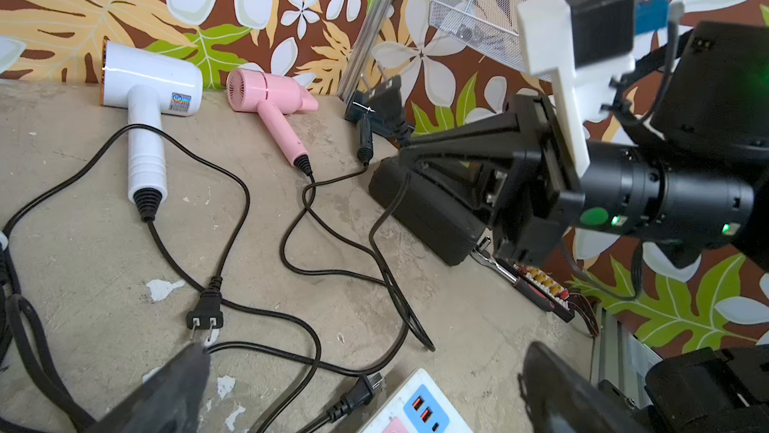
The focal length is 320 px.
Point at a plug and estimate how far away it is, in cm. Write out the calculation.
Location: (361, 395)
Edge pixels: (332, 422), (380, 374)
Span in the image = √((380 - 332)² + (422 - 374)²) = 68 px
Physical span ≈ 6.1 cm
Distance = focal length × physical span / span in the image = 320 × 6.1 / 68 = 28.7 cm
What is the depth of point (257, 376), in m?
0.263
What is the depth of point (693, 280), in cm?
53.0
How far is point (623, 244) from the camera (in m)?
0.582
